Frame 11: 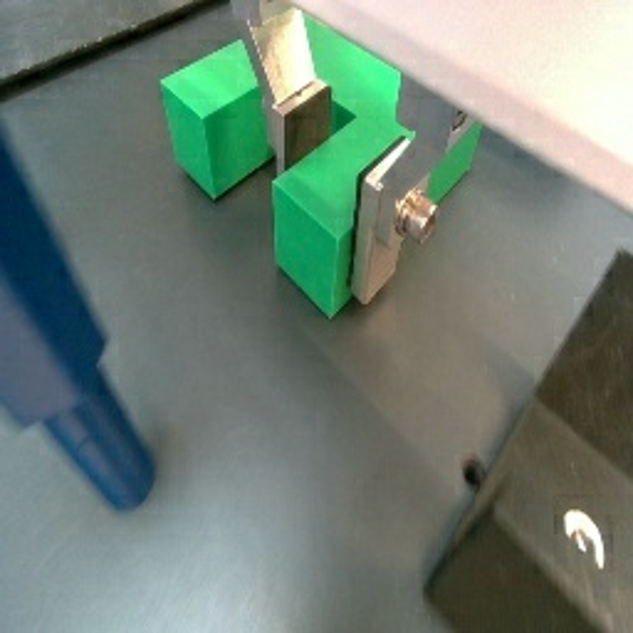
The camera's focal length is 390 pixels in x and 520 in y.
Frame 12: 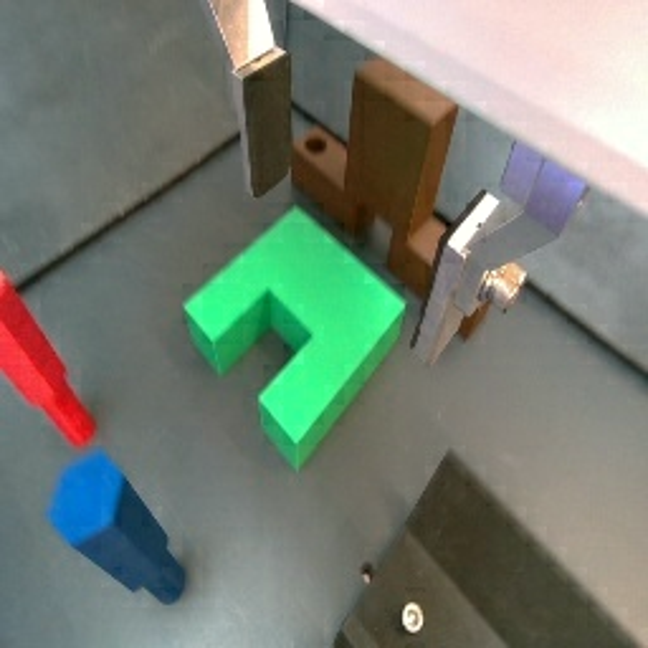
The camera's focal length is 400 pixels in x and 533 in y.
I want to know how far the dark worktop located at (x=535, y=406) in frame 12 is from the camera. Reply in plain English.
Roughly 257 millimetres.

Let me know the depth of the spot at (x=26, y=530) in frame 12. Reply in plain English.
The camera is 212 millimetres from the spot at (x=26, y=530) in frame 12.

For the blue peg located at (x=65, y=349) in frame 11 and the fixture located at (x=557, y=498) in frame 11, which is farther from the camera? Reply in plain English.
I think the fixture.

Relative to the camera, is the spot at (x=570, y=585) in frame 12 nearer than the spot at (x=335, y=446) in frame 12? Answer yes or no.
yes

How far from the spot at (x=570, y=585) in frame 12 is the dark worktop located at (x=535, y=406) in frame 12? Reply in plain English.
They're about 100 millimetres apart.

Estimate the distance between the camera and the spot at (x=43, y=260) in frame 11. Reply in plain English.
61 millimetres from the camera.

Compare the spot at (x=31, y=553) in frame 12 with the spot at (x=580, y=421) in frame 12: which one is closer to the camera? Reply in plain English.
Pretty sure it's the spot at (x=31, y=553) in frame 12.

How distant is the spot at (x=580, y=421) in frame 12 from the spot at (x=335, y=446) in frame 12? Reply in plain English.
Roughly 160 millimetres in a straight line.

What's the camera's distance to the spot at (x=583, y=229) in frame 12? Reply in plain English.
The camera is 280 millimetres from the spot at (x=583, y=229) in frame 12.

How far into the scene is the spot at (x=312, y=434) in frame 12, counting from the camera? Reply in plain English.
Somewhere near 222 millimetres.

